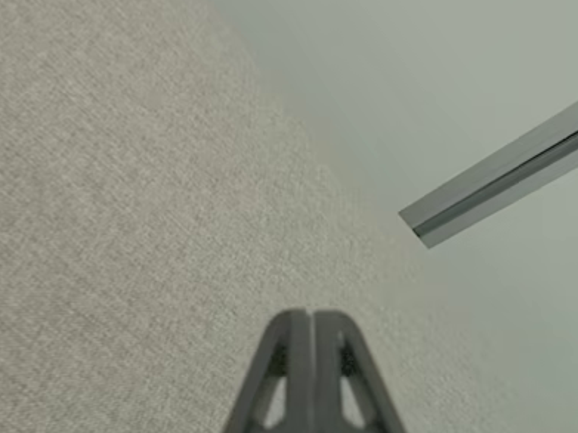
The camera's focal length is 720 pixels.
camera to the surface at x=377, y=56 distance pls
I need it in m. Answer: 0.687 m
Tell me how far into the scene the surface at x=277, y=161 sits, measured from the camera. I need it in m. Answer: 0.343 m
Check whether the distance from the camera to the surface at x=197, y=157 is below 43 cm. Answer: yep
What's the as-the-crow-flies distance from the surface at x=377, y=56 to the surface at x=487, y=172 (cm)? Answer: 16.4 cm
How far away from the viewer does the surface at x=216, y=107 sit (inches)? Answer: 12.9 in
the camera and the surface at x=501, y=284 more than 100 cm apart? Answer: nope
